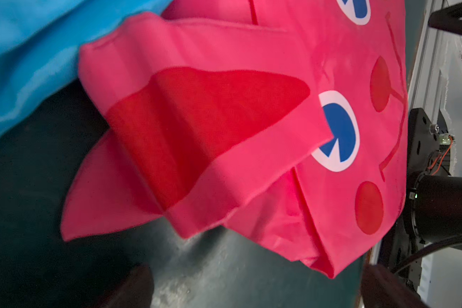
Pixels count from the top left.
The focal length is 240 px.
Query: is the fabric @ <314, 201> more right than the gripper fingers
Result: Yes
Query: How far must I push the gripper forward so the fingertips line up with the fabric @ <314, 201>? (Unit: m) Round it.
Result: 0.04
